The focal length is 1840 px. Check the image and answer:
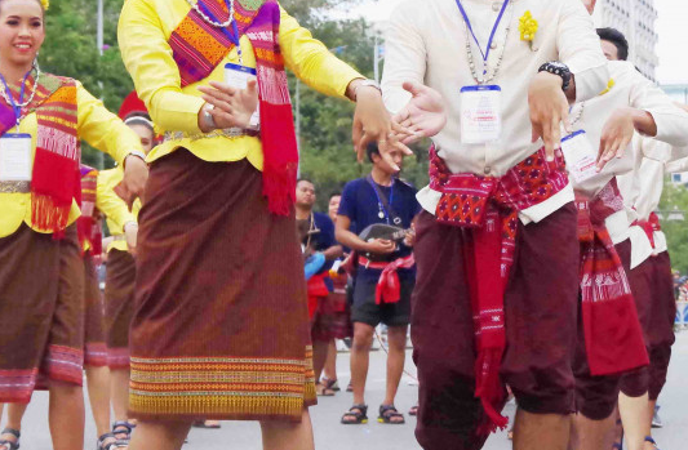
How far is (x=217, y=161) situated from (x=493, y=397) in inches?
45.9

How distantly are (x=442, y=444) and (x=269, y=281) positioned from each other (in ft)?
2.81

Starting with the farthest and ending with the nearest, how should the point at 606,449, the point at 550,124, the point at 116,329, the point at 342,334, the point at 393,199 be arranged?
1. the point at 342,334
2. the point at 393,199
3. the point at 116,329
4. the point at 606,449
5. the point at 550,124

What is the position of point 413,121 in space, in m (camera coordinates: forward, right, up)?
(4.98, 0.19, 0.28)

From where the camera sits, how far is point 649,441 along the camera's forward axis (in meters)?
10.4

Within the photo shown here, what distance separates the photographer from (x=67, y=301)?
759 cm

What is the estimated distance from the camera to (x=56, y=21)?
42.4 metres

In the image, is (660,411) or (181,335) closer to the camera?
(181,335)

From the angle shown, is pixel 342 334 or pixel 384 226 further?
pixel 342 334

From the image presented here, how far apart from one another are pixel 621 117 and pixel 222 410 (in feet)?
4.82

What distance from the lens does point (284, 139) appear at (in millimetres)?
5407

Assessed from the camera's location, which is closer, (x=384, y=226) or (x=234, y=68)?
(x=234, y=68)

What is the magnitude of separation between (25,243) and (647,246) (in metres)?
2.90

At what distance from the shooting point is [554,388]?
18.7 feet

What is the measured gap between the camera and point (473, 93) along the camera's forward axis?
5.36 metres

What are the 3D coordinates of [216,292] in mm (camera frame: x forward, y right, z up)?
(5391, -375, -197)

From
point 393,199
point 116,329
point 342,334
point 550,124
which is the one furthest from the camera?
point 342,334

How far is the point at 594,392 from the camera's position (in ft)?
23.2

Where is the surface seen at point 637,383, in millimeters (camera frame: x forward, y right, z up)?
(8452, 1330, -721)

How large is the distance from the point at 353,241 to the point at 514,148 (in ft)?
25.3

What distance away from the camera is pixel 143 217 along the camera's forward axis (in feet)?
18.0

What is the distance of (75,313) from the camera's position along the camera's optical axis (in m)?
7.64

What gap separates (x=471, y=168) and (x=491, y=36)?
17.5 inches
